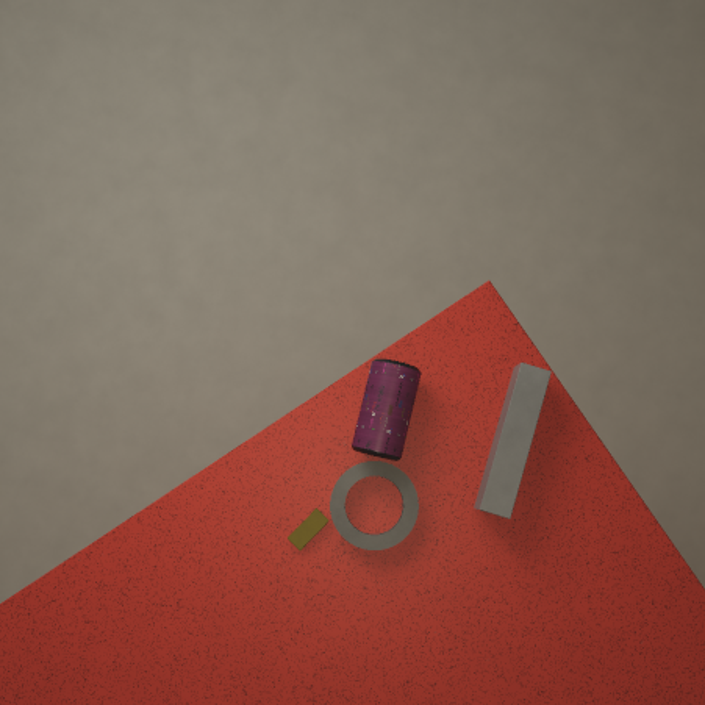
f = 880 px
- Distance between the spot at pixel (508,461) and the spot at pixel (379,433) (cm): 16.8
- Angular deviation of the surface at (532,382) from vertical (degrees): 90
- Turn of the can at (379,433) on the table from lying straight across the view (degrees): 76
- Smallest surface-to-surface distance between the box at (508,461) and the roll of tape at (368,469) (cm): 7.4
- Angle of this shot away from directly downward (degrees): 8
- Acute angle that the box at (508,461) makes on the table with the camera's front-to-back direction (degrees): 15
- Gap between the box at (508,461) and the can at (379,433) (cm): 11.1
